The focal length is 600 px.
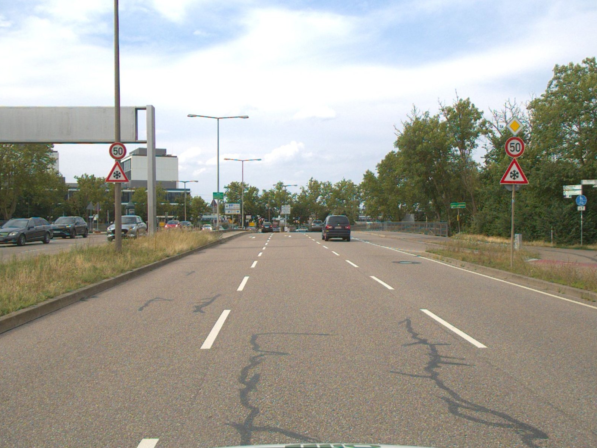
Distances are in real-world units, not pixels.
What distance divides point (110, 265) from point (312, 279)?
598 centimetres

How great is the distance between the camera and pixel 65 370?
6.09m

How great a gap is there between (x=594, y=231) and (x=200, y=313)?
103 ft

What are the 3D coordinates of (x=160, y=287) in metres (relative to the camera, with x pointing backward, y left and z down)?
(-13.90, 3.18, 1.40)

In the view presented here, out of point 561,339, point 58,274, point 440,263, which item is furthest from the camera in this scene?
point 440,263

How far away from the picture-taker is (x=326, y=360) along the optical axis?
660cm

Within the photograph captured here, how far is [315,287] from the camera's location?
13.5m

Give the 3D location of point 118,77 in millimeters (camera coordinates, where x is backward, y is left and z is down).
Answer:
(-21359, 6384, -4944)

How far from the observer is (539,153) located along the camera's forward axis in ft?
121

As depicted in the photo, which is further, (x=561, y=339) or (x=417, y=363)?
(x=561, y=339)

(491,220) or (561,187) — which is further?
(491,220)

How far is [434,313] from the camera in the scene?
977 cm

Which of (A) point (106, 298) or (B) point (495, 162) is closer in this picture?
(A) point (106, 298)

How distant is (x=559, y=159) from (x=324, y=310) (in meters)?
35.2

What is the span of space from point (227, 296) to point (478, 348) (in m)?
6.13

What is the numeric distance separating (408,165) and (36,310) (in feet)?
127

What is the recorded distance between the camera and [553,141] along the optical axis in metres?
34.2

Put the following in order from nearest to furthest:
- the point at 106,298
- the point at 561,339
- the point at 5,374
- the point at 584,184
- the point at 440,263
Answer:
the point at 5,374
the point at 561,339
the point at 106,298
the point at 440,263
the point at 584,184

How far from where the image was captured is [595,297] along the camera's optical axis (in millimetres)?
12037

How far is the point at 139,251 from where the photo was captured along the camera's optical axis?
883 inches

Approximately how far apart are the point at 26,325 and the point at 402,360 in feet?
18.5

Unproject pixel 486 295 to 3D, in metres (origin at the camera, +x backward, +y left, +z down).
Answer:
(-12.35, -3.86, 1.39)

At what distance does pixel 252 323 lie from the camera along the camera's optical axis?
8.94m
